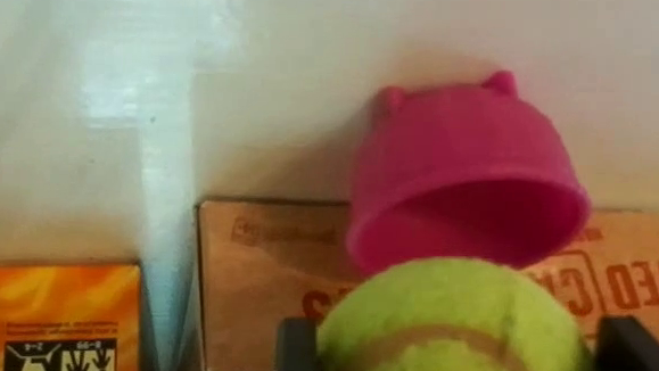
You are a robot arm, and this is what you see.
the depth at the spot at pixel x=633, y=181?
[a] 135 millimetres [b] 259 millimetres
b
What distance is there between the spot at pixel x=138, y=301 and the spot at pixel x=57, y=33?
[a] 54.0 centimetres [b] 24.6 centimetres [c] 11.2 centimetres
c
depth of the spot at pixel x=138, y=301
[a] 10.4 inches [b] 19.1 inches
a
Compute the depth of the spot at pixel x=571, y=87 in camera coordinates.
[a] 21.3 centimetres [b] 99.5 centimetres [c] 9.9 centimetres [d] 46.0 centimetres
a
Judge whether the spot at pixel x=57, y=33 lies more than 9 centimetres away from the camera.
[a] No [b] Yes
b
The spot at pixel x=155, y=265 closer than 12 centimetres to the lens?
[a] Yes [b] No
b
